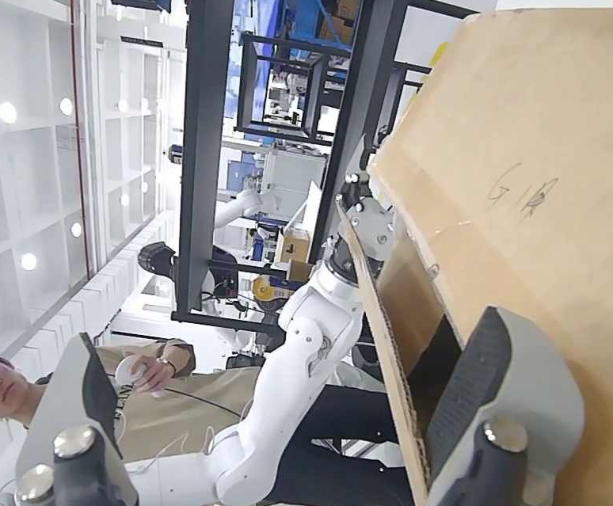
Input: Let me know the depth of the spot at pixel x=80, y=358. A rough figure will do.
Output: 96 millimeters.
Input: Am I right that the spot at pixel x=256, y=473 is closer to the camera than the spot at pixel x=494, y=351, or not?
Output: No.
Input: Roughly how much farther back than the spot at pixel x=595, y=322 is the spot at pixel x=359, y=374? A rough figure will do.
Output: 1193 millimeters.
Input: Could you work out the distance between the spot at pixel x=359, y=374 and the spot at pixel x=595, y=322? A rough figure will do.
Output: 1265 millimeters.
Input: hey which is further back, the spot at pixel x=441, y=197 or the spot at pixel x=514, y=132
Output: The spot at pixel x=441, y=197.
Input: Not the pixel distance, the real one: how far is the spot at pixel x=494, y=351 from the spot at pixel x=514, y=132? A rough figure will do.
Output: 118 millimeters.
